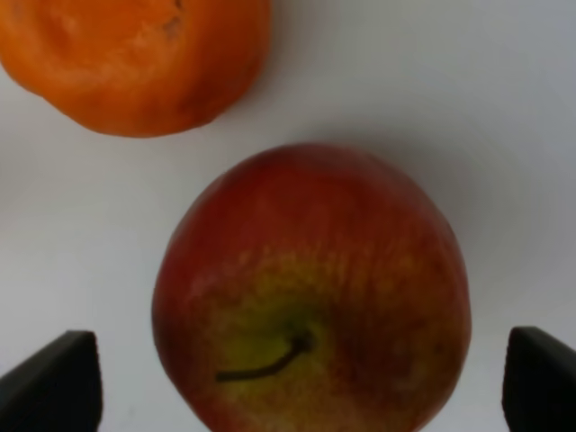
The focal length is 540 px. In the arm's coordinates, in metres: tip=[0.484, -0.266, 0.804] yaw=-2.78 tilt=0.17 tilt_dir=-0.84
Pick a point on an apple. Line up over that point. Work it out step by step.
Apple: at (310, 303)
Spot straight below the gripper: (309, 358)
Error right in the picture ~ 0.000 m
Error up in the picture ~ 0.013 m
Picture right, in the arm's axes = (cos(yaw), sin(yaw)) = (cos(-2.78), sin(-2.78)) = (-0.935, -0.354)
Picture up, in the arm's axes = (-sin(yaw), cos(yaw)) = (0.354, -0.935)
Move = error right * picture right + error up * picture up = 0.000 * (-0.935, -0.354) + 0.013 * (0.354, -0.935) = (0.005, -0.012) m
Target = tip + move = (0.484, -0.266) + (0.005, -0.012) = (0.489, -0.278) m
Distance to move = sqrt(0.005**2 + (-0.012)**2) = 0.013 m
Lined up to begin with (within 0.02 m)? 0.013 < 0.02, so yes
